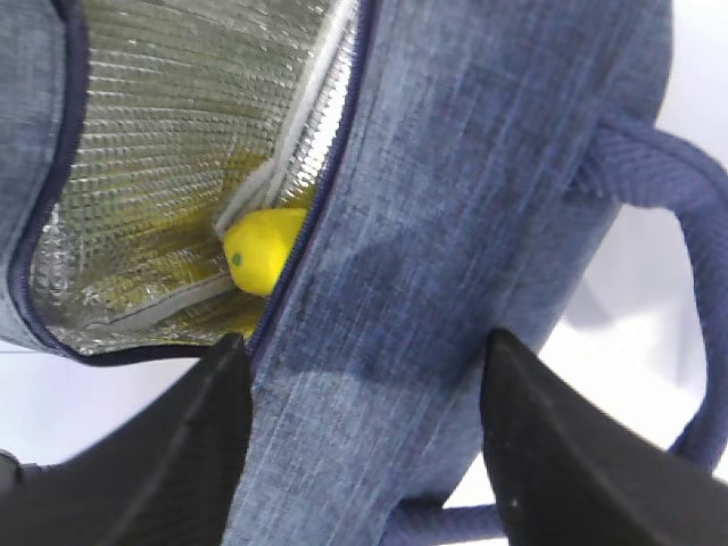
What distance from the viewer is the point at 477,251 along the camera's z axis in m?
0.11

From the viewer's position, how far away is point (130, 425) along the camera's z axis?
0.08m

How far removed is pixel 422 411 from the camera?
127mm

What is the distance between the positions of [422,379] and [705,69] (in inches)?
7.27

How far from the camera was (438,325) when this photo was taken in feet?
0.39

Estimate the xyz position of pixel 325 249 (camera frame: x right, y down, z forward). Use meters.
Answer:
(-0.008, -0.001, 0.113)

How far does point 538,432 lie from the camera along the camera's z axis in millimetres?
84

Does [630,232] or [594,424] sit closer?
[594,424]

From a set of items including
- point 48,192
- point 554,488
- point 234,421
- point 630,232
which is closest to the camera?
point 554,488

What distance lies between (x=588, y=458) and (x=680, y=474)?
1.1 centimetres

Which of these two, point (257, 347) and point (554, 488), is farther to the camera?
point (257, 347)

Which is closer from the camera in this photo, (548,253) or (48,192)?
(548,253)

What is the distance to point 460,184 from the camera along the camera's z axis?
10.8 cm

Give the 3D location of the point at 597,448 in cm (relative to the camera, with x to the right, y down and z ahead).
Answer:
(3.1, 2.6, 7.5)

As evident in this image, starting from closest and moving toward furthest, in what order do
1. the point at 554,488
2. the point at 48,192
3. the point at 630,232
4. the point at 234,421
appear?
the point at 554,488 < the point at 234,421 < the point at 48,192 < the point at 630,232

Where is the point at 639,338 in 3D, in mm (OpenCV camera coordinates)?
(111, 35, 228)

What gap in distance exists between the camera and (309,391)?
124 millimetres

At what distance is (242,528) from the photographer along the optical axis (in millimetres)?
135

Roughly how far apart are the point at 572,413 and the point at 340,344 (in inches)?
2.03

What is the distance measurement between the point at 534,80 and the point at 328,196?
4.4 cm

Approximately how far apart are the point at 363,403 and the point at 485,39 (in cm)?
7.9

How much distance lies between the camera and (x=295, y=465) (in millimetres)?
131

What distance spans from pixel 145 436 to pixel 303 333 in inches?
1.77
